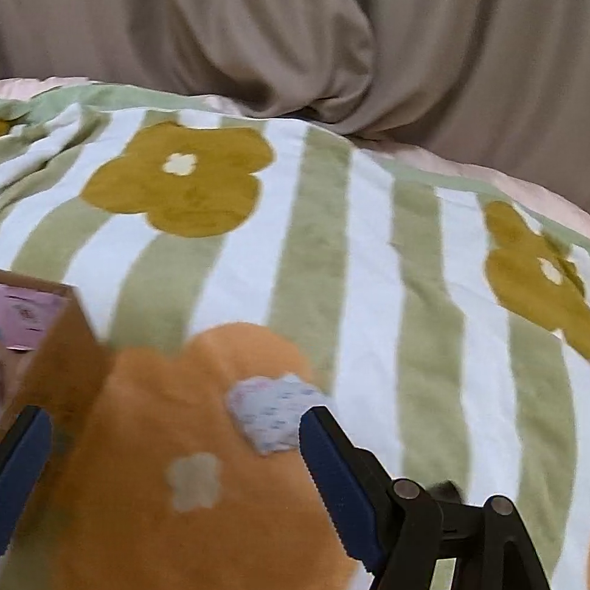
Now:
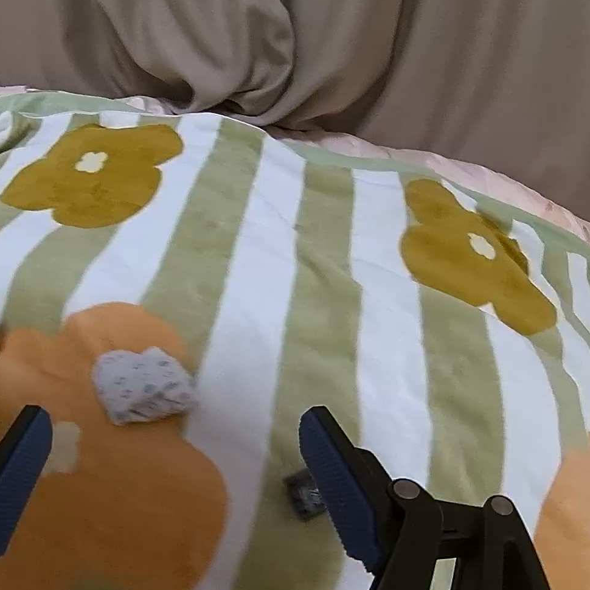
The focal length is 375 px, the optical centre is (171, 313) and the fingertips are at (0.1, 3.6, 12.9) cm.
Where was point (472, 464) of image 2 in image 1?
[552, 480]
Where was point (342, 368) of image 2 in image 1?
[449, 392]
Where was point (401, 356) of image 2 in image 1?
[495, 379]
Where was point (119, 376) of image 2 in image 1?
[269, 406]
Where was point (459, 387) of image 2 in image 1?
[541, 409]
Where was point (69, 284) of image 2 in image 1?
[186, 300]
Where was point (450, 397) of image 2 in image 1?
[534, 418]
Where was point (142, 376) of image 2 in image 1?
[291, 406]
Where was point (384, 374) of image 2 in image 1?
[483, 398]
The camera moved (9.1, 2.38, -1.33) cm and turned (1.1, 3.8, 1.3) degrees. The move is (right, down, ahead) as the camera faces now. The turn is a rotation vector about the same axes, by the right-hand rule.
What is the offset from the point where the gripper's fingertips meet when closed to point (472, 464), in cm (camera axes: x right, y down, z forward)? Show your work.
Match in image 1: (552, 480)
Lens distortion: too large to triangulate
Estimated depth ~ 20.1 cm
Right of the camera ~ 23.2 cm
Down from the camera ~ 11.6 cm
Offset = (right, down, depth) - fingertips = (23.2, 11.6, 20.1) - (0.1, 3.6, 12.9) = (23.1, 8.0, 7.2) cm
Would closing now pinch that exact spot? no
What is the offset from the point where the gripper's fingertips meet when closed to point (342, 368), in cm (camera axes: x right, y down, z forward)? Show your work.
Match in image 1: (449, 392)
Lens distortion: too large to triangulate
Estimated depth ~ 29.5 cm
Right of the camera ~ 14.6 cm
Down from the camera ~ 4.7 cm
Offset = (right, down, depth) - fingertips = (14.6, 4.7, 29.5) - (0.1, 3.6, 12.9) = (14.5, 1.1, 16.6) cm
Would closing now pinch that exact spot? no
